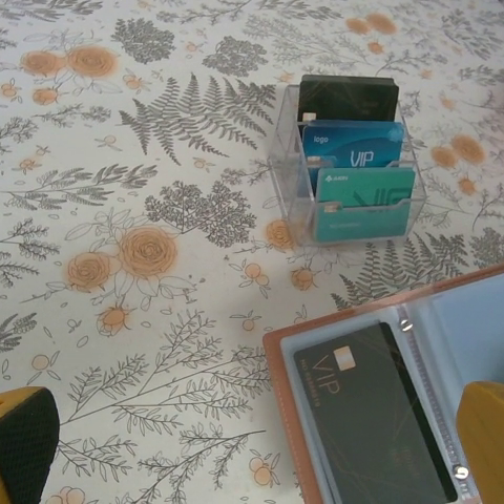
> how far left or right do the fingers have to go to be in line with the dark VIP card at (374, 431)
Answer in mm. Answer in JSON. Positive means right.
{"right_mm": 60}
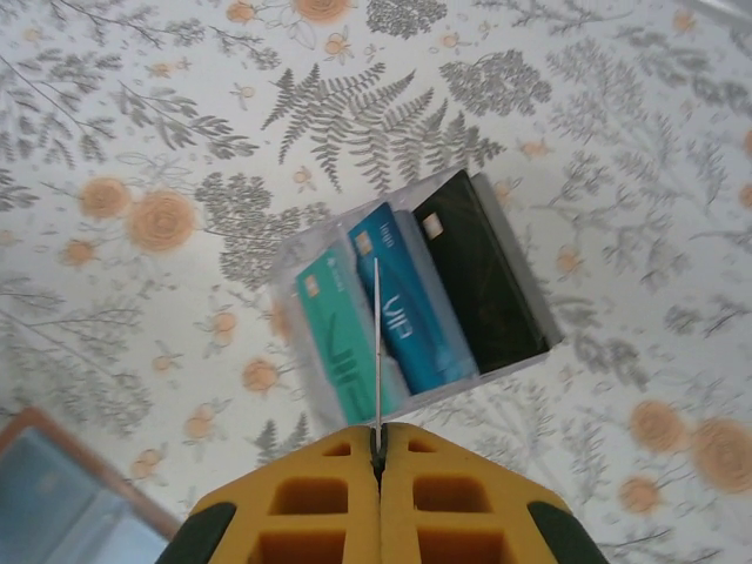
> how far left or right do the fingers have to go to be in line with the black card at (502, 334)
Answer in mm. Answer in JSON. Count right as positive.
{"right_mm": 56}
